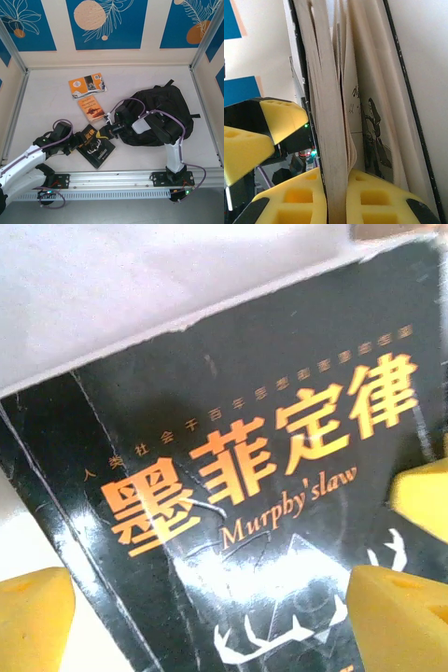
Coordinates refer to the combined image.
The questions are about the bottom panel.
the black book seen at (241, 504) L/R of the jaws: right
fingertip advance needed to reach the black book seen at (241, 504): 3.6 centimetres
